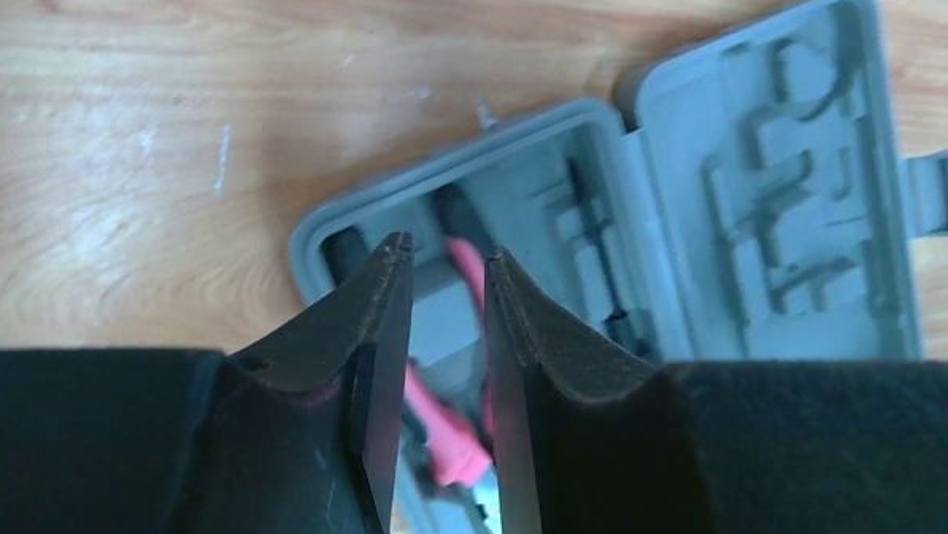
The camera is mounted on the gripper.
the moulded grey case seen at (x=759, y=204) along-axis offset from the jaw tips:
85 mm
